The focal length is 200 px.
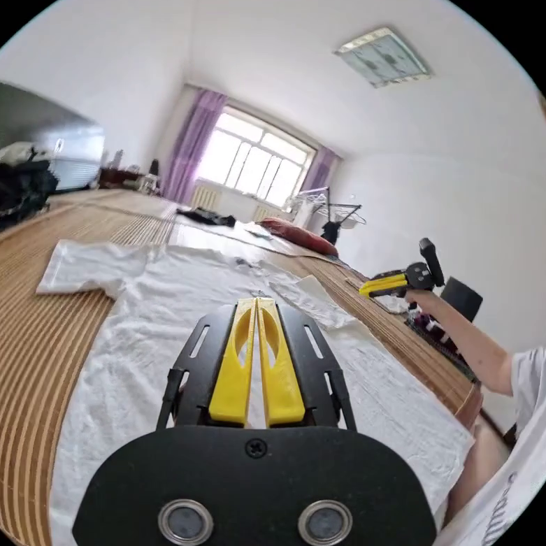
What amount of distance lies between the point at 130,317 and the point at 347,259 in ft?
15.55

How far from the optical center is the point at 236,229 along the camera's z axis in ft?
5.01

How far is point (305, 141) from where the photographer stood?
192.84 inches

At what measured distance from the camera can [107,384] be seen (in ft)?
0.50

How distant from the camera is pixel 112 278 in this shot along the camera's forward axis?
0.34 meters

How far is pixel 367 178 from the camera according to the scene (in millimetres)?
4380

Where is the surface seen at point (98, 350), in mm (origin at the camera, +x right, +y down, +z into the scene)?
(-233, 98, 184)

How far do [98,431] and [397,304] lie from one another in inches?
58.50

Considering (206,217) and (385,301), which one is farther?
(206,217)

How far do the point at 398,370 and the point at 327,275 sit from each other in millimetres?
684

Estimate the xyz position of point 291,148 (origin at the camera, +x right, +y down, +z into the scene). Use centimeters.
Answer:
(57.7, -353.6, 507.9)

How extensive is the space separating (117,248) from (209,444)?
0.61 m

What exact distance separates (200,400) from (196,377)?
0.01m

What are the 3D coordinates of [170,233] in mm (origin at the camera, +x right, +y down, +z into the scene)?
(-432, -180, 767)

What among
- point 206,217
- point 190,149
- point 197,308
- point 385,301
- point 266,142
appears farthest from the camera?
point 266,142

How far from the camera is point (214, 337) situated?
0.288ft

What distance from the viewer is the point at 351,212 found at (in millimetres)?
3592

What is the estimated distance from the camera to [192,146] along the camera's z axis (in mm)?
3806

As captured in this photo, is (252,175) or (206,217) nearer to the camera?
(206,217)

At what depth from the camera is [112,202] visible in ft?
2.97

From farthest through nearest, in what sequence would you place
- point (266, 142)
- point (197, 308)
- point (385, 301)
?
point (266, 142) → point (385, 301) → point (197, 308)

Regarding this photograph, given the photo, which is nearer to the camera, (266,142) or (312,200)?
(312,200)

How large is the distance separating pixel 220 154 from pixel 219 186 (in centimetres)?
84.2
